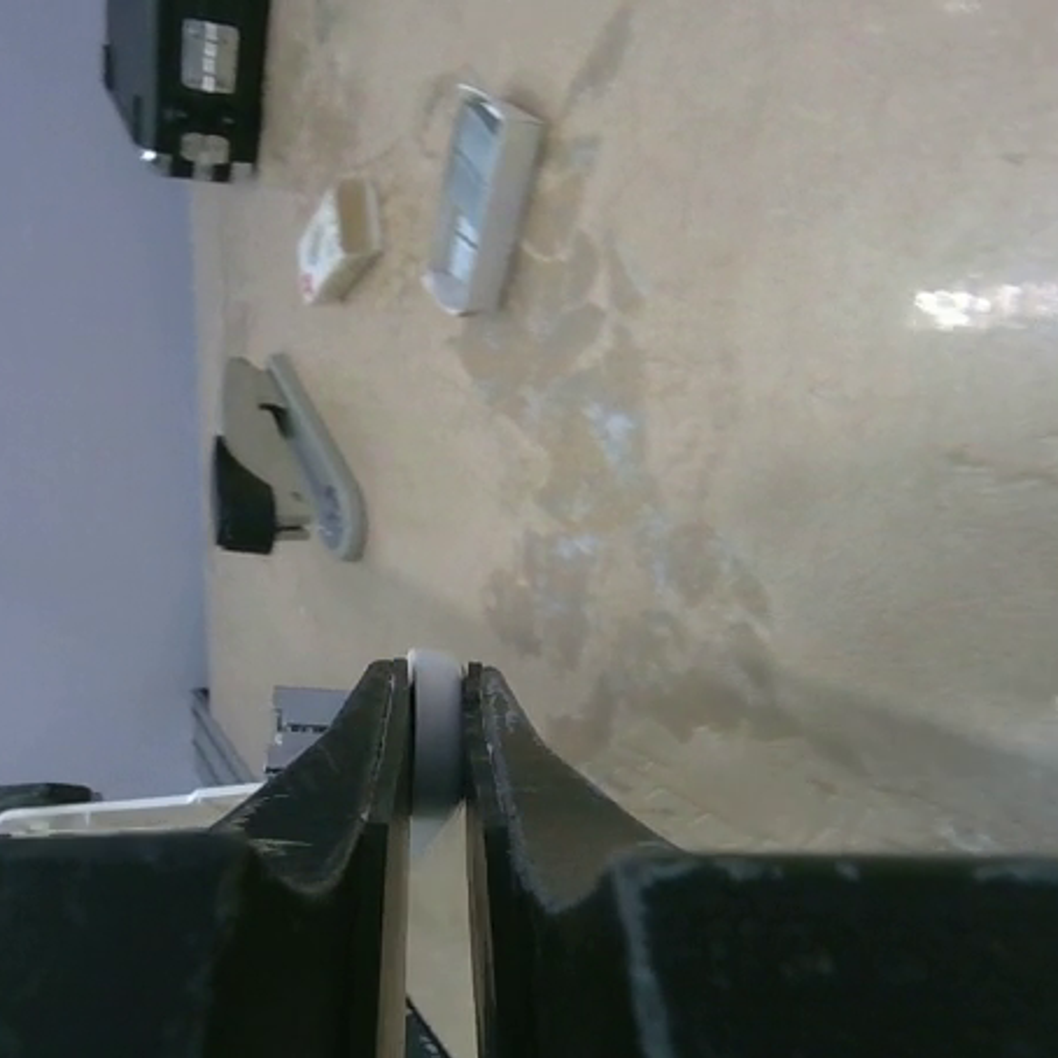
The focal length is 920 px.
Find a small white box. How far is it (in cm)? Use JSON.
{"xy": [334, 250], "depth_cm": 35.5}
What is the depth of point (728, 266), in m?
0.19
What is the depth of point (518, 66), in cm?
25.5
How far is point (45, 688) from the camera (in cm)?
75.1
